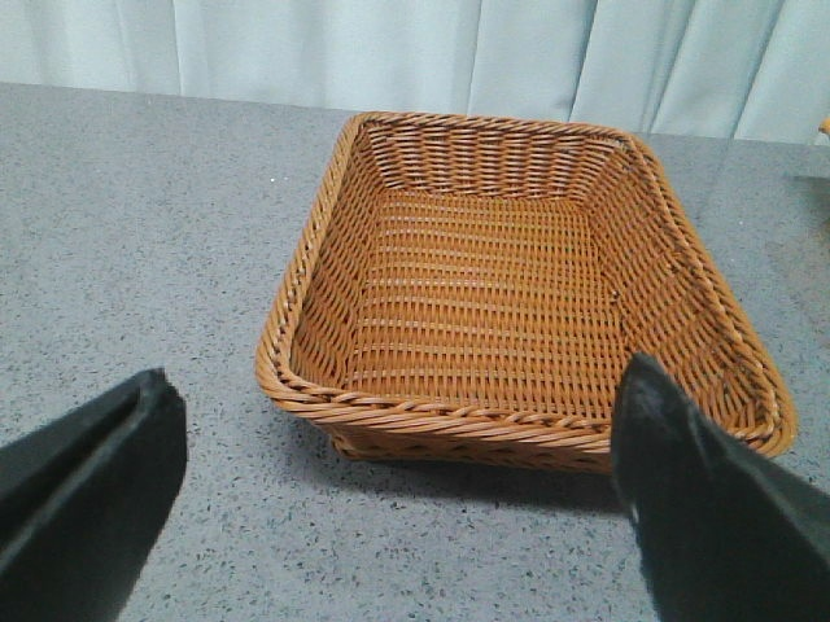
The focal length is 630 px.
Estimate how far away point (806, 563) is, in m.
0.065
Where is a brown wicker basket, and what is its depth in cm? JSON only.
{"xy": [483, 271], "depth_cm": 45.0}
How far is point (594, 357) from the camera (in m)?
0.385
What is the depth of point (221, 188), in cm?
54.2
